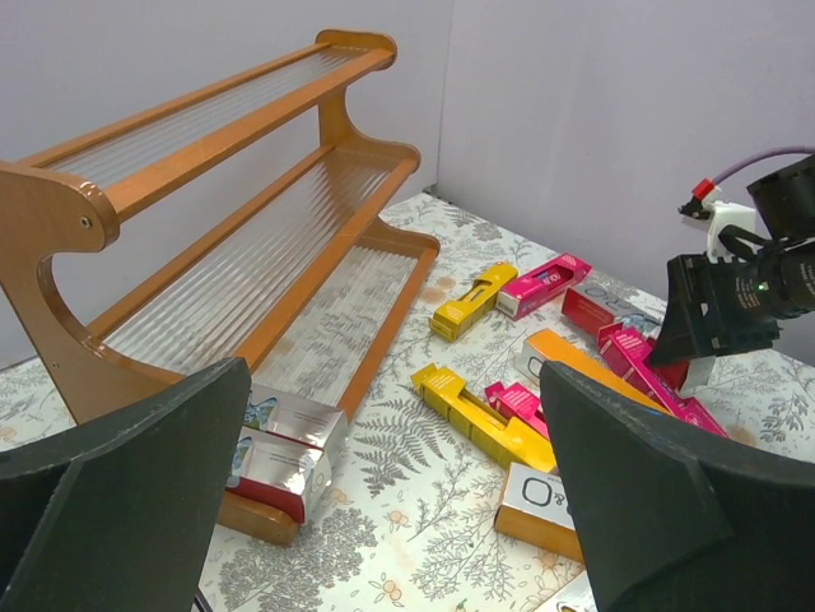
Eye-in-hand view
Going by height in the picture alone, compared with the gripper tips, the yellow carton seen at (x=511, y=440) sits lower.
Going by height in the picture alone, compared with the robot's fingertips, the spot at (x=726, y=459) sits lower.
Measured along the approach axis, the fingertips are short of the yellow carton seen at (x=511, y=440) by 0.13 meters.
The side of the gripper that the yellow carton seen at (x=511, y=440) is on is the right.
